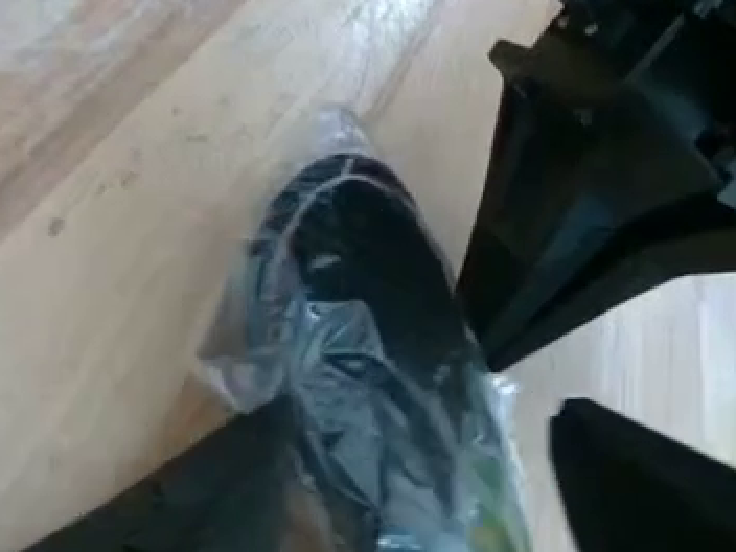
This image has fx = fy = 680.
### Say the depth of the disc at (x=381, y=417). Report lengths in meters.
0.113

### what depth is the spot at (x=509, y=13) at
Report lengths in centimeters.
25.1

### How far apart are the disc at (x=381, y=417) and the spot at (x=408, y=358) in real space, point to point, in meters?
0.013

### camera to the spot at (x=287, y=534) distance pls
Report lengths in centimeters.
11.2

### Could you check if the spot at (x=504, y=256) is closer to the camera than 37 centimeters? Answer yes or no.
Yes.

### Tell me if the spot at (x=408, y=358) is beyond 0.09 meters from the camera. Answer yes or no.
Yes.

